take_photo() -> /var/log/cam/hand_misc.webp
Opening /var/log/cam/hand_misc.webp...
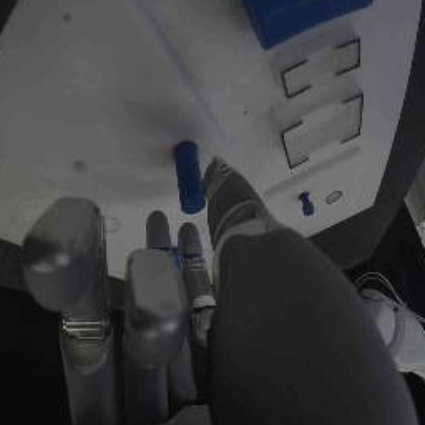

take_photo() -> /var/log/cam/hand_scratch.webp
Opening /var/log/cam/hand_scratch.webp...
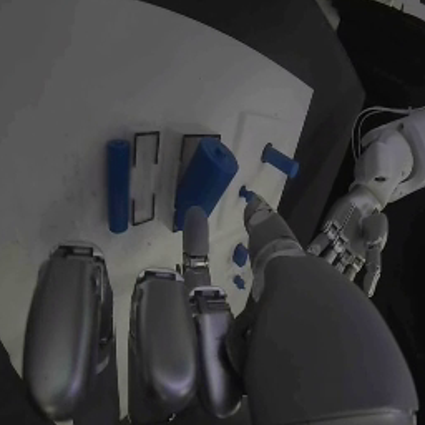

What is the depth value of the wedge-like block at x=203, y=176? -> 17.1 cm
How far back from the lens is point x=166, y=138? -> 17.3 cm
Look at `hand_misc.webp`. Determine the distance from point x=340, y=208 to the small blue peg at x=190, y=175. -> 24.9 cm
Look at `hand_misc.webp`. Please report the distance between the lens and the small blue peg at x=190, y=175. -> 14.0 cm
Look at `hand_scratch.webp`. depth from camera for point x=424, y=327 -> 59.8 cm
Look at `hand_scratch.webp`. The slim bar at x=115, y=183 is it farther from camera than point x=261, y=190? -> no
